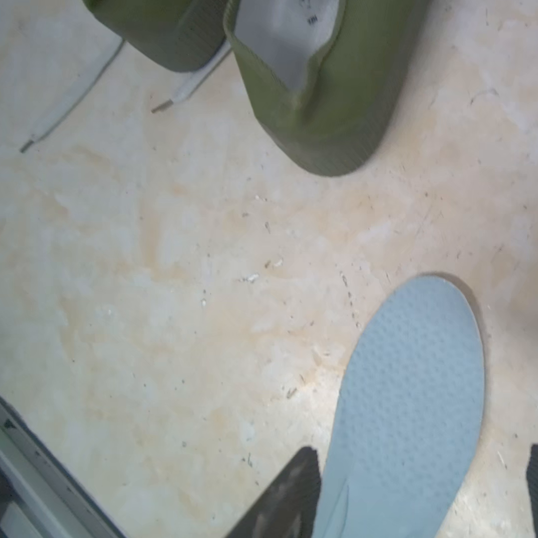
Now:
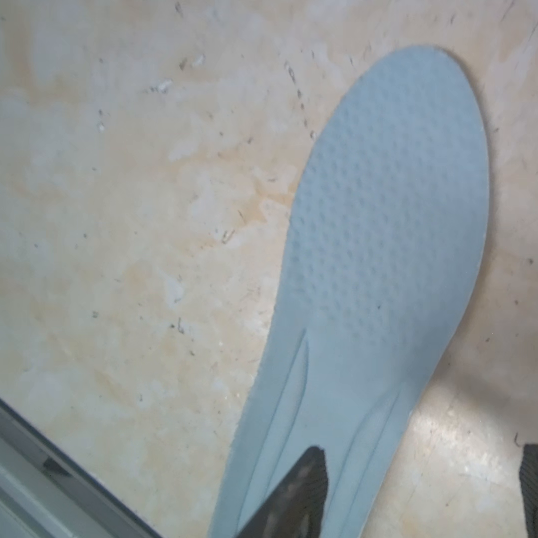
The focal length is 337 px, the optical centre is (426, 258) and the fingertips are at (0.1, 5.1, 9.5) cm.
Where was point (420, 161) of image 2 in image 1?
[434, 355]
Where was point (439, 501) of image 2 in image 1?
out of view
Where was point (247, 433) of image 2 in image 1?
out of view
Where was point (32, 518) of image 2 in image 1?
out of view
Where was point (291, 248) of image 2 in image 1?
[340, 413]
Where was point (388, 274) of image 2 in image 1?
[410, 438]
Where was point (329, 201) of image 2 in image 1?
[368, 378]
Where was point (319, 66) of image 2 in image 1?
[364, 277]
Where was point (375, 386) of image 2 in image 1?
[398, 526]
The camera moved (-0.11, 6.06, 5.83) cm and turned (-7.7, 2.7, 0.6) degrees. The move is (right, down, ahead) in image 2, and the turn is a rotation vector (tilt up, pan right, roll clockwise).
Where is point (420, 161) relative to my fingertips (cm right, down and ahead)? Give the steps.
In image 1: (434, 355)
Lens distortion: small, but non-square pixels can throw off triangulation
Estimated depth ≈ 13.5 cm
Right of the camera ≈ -0.2 cm
Down from the camera ≈ -3.6 cm
Offset = (right, down, depth) - fingertips = (-0.2, -3.6, 13.5) - (0.1, 5.1, 9.5) = (-0.3, -8.7, 4.0) cm
Between the fingers? no
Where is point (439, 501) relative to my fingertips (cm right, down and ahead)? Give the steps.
In image 1: out of view, so can't triangulate
Estimated depth ≈ 13.9 cm
Right of the camera ≈ 0.6 cm
Down from the camera ≈ 9.3 cm
Offset = (right, down, depth) - fingertips = (0.6, 9.3, 13.9) - (0.1, 5.1, 9.5) = (0.5, 4.2, 4.4) cm
Between the fingers? no
